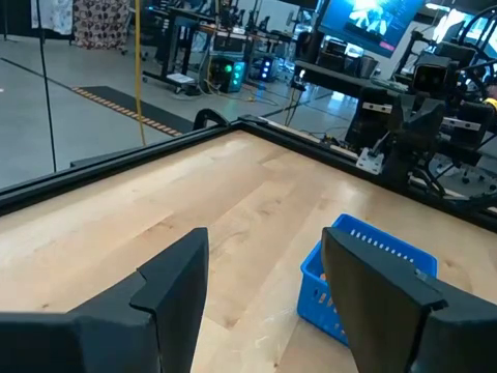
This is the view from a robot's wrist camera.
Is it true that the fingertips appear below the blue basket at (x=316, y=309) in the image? Nope.
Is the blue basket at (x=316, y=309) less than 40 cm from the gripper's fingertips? Yep.
